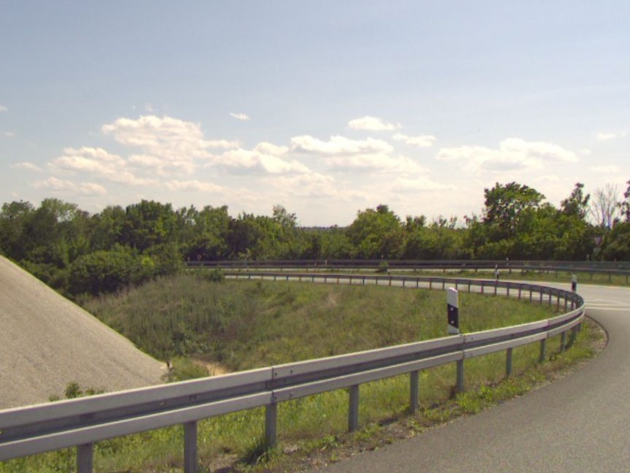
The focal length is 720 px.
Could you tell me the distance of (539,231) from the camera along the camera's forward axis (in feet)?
257

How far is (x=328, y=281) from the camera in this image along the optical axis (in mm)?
64095

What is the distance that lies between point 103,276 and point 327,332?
34576 mm

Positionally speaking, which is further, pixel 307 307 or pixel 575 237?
pixel 575 237

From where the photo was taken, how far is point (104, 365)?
112ft

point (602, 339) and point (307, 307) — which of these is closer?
point (602, 339)

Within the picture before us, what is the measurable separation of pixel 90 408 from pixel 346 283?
32317 mm

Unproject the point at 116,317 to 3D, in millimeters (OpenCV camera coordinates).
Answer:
(-15498, 6005, 54515)

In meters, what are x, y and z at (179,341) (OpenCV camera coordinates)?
(-9.37, 6.98, 48.82)

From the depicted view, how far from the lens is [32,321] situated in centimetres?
3335

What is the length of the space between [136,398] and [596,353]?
77.9 feet

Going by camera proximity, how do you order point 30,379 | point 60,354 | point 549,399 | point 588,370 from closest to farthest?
1. point 549,399
2. point 588,370
3. point 30,379
4. point 60,354

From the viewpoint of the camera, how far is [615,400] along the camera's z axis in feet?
30.1

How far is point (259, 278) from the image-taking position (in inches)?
2860

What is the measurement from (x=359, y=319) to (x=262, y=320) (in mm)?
11480

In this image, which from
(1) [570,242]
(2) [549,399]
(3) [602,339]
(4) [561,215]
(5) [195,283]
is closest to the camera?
(2) [549,399]

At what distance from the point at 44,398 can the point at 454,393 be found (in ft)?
77.8

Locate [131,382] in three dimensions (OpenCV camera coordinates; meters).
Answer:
(-9.02, 6.91, 34.39)

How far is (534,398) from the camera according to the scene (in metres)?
9.28

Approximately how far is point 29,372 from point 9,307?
4798 mm

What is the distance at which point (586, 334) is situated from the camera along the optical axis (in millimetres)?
17324

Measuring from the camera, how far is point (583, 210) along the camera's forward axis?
7803cm

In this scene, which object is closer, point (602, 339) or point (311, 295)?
point (602, 339)
